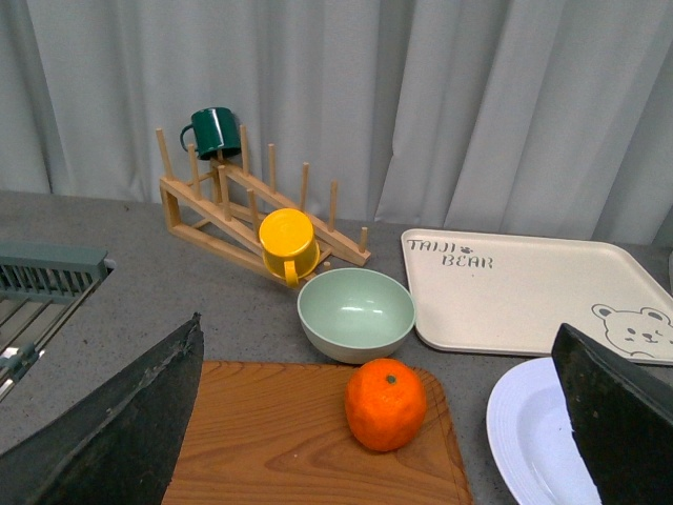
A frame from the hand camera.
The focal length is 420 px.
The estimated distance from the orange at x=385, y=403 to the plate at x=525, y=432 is 6 inches.
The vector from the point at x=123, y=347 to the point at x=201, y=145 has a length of 14 inches.
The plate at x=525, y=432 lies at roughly 16 inches from the camera.
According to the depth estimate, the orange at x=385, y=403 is 14 inches from the camera.
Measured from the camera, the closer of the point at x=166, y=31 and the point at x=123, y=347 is the point at x=123, y=347.
